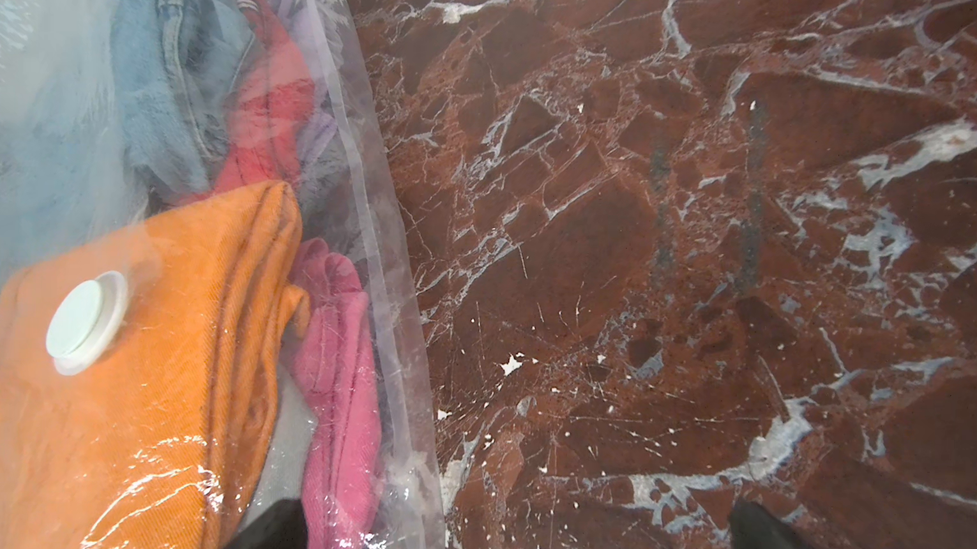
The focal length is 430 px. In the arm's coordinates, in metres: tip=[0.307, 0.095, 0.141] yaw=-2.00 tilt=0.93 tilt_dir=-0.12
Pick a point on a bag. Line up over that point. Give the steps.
Bag: at (397, 299)
Spot straight below the gripper: (618, 496)
Offset right in the image ≈ -0.137 m
Offset up in the image ≈ 0.109 m
Image right, in the arm's axes = (cos(yaw), sin(yaw)) = (cos(-2.00), sin(-2.00)) = (-0.416, -0.909)
Image up, in the arm's axes = (-sin(yaw), cos(yaw)) = (0.909, -0.416)
Move = offset right * image right + offset up * image up = -0.137 * (-0.416, -0.909) + 0.109 * (0.909, -0.416) = (0.156, 0.079) m
Goal = tip + move = (0.307, 0.095) + (0.156, 0.079) = (0.463, 0.174) m
Length of the move = sqrt(0.156^2 + 0.079^2) = 0.175 m
Lined up before moving (within 0.02 m)? 0.175 >= 0.02, so no
